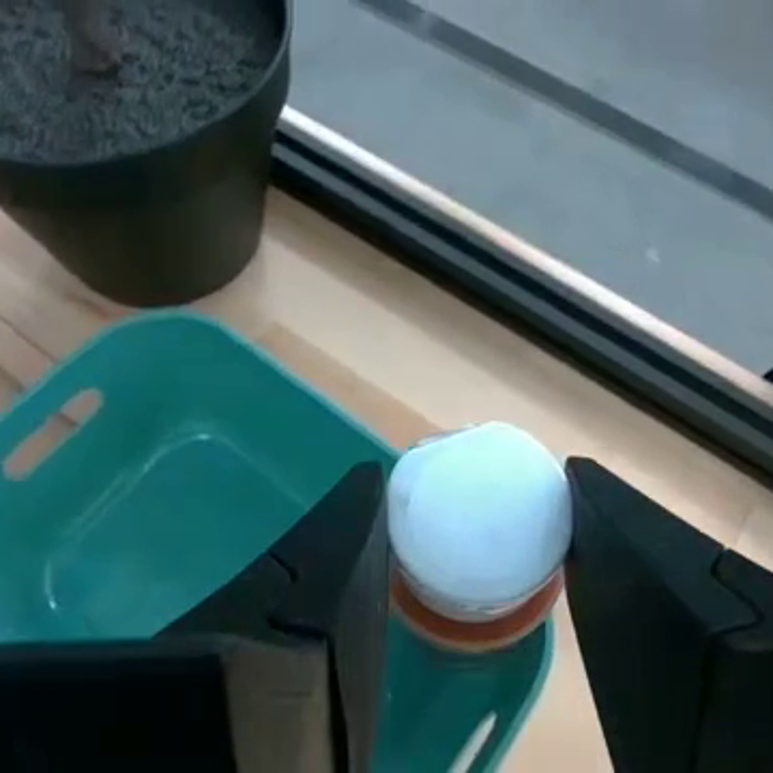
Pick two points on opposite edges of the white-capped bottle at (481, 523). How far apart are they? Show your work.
Real span ≈ 2.6 cm
Edge pixels: (457, 432), (506, 612)
Span in the image = √((506 − 457)² + (612 − 432)²) = 187 px
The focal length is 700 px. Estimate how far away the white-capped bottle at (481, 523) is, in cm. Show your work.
Depth = focal length × real span ÷ span in the image = 700 × 2.6 ÷ 187 = 9.7 cm
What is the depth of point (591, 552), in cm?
9.0
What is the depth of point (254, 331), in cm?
27.6
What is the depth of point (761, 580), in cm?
6.8
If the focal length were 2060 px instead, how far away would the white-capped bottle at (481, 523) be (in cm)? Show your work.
Depth = focal length × real span ÷ span in the image = 2060 × 2.6 ÷ 187 = 28.6 cm
